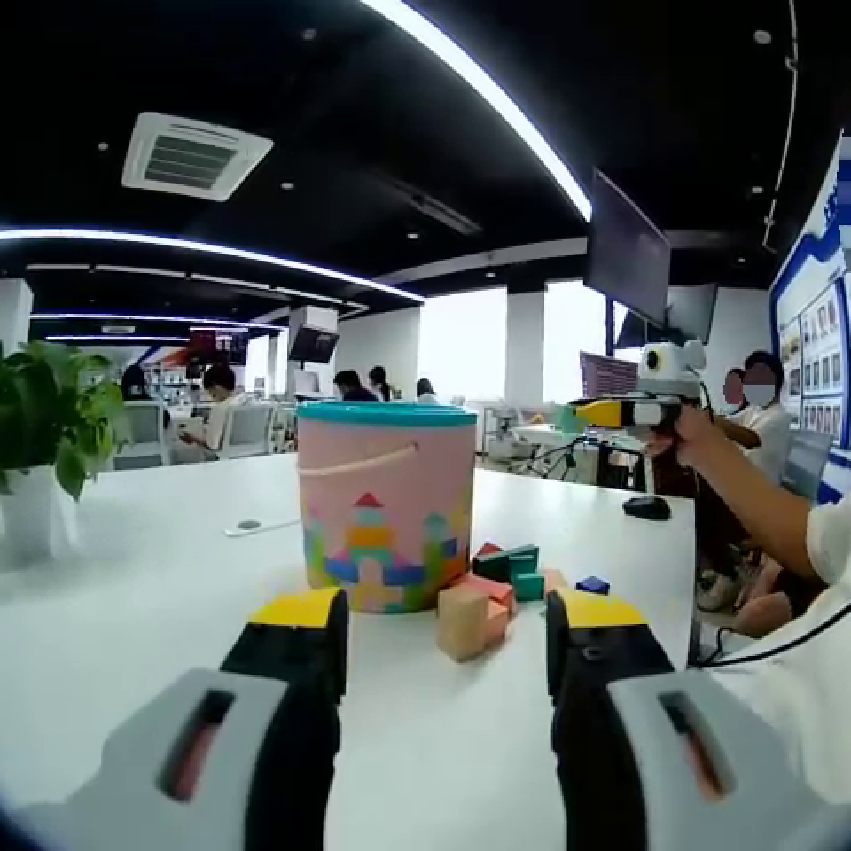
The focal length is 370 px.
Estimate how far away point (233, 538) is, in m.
0.479
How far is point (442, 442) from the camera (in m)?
0.336
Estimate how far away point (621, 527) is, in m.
0.585
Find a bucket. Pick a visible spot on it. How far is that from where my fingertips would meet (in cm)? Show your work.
Where the fingertips would meet: at (430, 574), depth ~ 12.4 cm
Bucket: at (387, 468), depth ~ 32.3 cm
Ahead = object depth - fingertip depth = 32.3 - 12.4 = 19.9 cm
Right of the fingertips ~ -4.2 cm
Down from the fingertips ~ -1.7 cm
Straight-line distance = sqrt(ahead**2 + right**2 + down**2) = sqrt(19.9**2 + (-4.2)**2 + (-1.7)**2) = 20.4 cm
